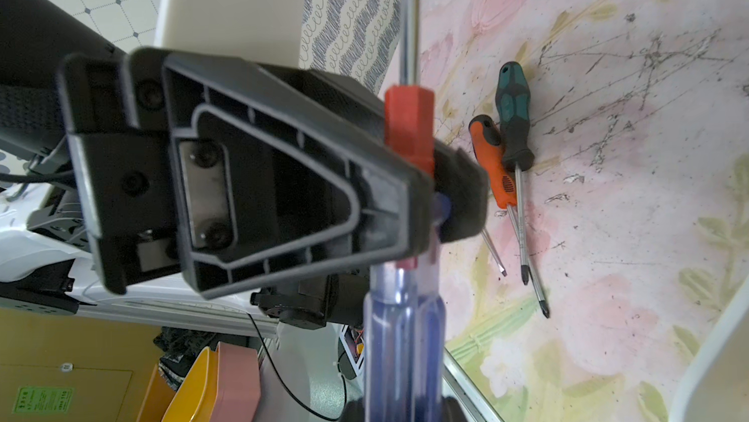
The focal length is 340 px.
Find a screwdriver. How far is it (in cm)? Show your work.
Position in the image: (511, 86)
Endpoints: (510, 61), (525, 283)
Span in pixels = √((525 − 510)² + (283 − 61)²) = 223 px
True span ≈ 20.3 cm
Distance = focal length × true span / span in pixels = 340 × 20.3 / 223 = 31.0 cm
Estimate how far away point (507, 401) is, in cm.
28.0
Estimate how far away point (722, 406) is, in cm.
15.5
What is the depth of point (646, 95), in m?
0.252
